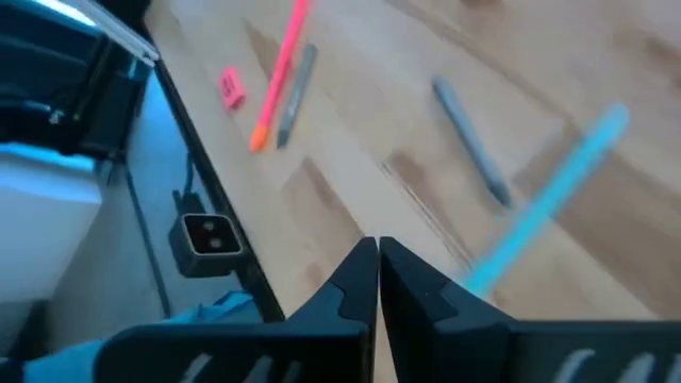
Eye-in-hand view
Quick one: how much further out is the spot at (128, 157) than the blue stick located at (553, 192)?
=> 2316 millimeters.
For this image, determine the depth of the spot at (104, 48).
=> 546 millimeters.
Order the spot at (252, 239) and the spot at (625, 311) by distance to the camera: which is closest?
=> The spot at (625, 311).
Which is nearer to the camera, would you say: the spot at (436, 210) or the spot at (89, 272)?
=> The spot at (436, 210).
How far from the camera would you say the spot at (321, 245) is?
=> 253 millimeters.
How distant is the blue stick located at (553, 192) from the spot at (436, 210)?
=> 62 millimeters.
